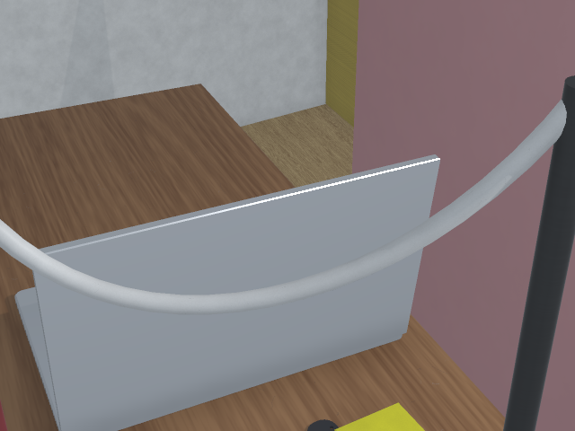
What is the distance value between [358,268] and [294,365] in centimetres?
36.6

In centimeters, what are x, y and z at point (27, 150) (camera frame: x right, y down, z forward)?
(-36.8, -9.2, 123.5)

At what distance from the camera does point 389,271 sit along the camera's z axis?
0.807 meters

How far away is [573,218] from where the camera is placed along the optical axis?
455 mm

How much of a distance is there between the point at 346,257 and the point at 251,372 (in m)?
0.143

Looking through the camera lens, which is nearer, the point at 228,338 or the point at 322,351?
the point at 228,338

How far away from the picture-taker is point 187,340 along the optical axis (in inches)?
29.26

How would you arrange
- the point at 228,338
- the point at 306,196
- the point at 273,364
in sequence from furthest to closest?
the point at 273,364, the point at 228,338, the point at 306,196

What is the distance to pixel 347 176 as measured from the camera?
0.717 meters

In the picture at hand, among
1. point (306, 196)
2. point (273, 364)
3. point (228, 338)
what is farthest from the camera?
point (273, 364)

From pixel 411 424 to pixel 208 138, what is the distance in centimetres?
62.9

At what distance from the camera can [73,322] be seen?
0.675 metres

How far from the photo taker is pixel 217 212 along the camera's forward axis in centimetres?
67.2

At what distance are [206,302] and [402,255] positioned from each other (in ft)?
0.384

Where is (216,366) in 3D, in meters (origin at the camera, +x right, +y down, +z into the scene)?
(-0.063, 0.136, 0.781)

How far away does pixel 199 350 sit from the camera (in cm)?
75.7

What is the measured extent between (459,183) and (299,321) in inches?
23.96

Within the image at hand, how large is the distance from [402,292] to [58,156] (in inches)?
23.52

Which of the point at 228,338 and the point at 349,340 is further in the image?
the point at 349,340

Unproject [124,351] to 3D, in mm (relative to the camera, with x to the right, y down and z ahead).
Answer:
(-134, 112, 718)

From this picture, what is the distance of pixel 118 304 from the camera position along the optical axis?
0.507 metres

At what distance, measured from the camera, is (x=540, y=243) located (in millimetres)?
469

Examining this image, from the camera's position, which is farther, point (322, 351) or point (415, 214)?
point (322, 351)
